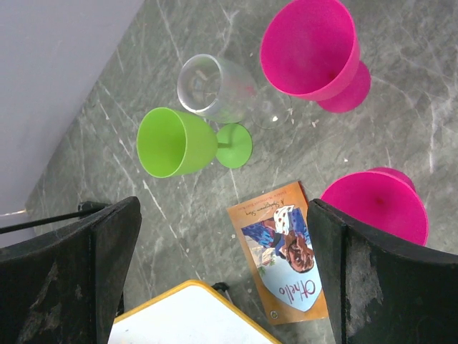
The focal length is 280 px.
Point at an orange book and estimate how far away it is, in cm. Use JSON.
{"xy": [269, 223], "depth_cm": 43.7}
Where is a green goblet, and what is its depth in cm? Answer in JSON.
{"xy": [177, 143], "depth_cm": 39.5}
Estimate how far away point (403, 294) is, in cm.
6.9
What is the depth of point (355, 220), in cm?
11.1
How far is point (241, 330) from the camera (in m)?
0.391
